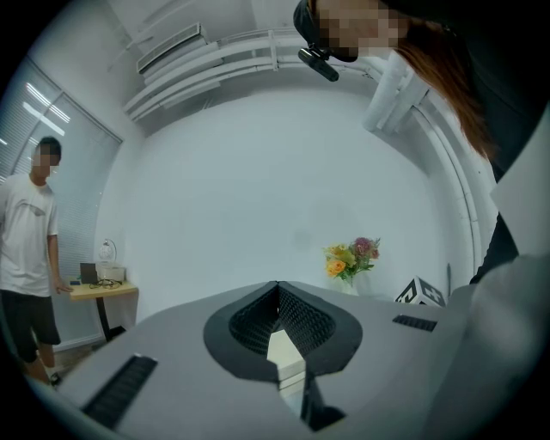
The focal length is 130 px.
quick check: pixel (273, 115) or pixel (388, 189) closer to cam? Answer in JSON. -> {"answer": "pixel (388, 189)"}
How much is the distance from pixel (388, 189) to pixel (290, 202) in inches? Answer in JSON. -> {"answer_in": 27.2}
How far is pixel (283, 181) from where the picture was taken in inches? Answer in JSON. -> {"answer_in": 31.4}
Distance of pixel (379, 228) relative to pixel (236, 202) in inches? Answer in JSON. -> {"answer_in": 35.4}
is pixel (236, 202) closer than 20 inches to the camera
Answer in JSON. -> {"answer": false}
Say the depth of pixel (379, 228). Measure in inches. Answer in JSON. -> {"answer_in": 26.1}
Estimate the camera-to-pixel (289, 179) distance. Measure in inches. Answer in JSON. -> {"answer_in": 31.4}
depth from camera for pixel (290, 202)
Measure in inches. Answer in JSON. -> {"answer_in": 29.9}
